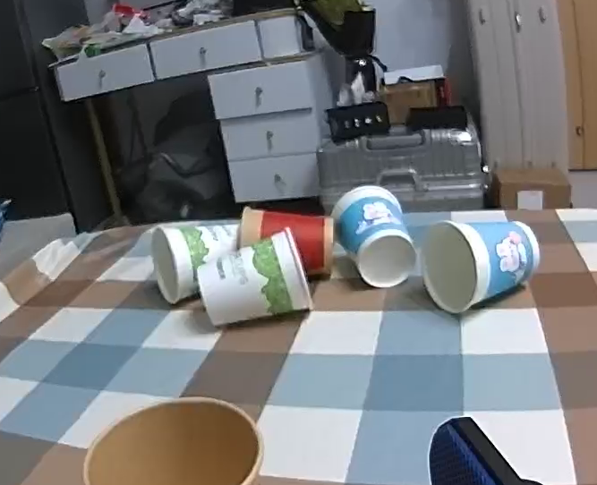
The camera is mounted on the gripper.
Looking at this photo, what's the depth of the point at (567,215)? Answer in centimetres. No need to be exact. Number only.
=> 56
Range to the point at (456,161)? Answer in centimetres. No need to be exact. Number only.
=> 143
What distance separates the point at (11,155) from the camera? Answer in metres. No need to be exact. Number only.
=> 1.94
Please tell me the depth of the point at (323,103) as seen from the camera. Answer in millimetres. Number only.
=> 1798
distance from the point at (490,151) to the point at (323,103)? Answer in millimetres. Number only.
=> 570
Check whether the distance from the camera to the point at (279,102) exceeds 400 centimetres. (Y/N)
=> N.
